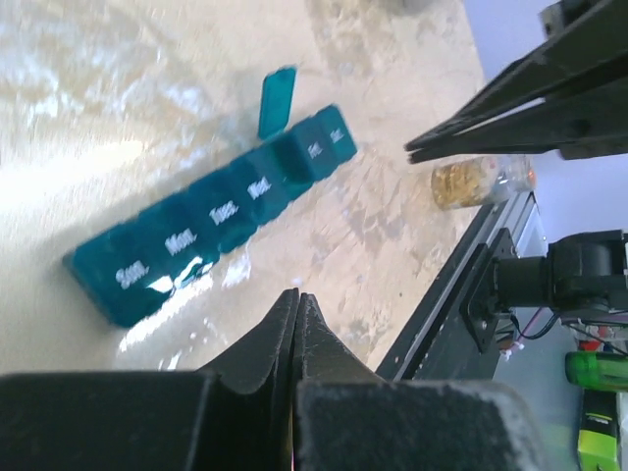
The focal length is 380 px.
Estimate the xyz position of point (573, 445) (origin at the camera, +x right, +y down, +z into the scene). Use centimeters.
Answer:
(46.7, 38.2, 69.7)

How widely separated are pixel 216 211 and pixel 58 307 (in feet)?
0.260

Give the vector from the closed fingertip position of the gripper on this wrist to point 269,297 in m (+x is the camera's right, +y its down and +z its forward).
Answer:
(-0.024, 0.013, 0.093)

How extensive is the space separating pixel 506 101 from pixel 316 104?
16.1 cm

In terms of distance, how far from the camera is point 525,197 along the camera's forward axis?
676 mm

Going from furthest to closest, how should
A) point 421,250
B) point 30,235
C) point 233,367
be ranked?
point 421,250
point 30,235
point 233,367

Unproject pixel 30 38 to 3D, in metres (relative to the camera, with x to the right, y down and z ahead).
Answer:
(-0.124, -0.086, 0.163)

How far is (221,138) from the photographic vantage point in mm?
228

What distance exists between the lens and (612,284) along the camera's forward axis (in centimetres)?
37.8

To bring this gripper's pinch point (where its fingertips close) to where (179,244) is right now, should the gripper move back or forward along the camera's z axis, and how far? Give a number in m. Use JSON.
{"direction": "forward", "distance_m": 0.028}

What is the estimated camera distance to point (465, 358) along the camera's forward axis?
1.381 ft

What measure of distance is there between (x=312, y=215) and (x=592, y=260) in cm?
31.8

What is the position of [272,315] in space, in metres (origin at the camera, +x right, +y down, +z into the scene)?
(-0.014, 0.023, 0.115)

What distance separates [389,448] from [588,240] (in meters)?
0.472

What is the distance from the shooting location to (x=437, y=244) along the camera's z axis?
1.367ft

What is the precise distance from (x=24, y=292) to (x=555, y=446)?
76.0 cm

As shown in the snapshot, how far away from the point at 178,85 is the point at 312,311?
16.1cm

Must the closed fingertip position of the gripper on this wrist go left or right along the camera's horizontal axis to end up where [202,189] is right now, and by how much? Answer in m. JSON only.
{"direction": "left", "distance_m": 0.050}

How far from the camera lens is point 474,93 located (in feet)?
1.833

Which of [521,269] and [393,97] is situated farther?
[521,269]

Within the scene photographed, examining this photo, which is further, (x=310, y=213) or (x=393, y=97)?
(x=393, y=97)

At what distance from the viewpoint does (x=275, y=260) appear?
0.248 m

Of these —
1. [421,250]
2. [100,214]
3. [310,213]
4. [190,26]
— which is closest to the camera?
[100,214]

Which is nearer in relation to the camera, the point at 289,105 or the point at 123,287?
the point at 123,287

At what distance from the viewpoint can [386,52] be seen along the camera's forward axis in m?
0.383

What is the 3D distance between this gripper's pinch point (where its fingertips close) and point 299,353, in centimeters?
6.1

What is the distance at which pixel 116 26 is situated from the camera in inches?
7.46
